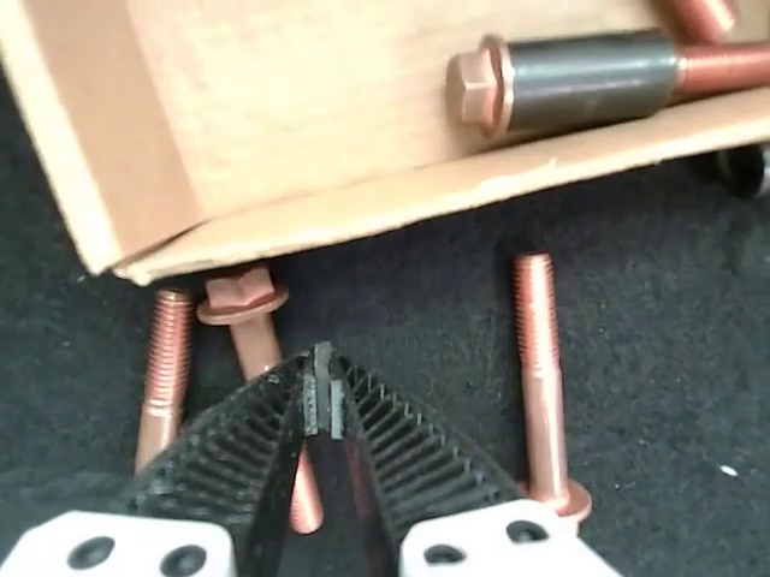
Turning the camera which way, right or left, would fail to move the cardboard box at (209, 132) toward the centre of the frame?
right
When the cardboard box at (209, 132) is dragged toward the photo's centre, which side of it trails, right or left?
left
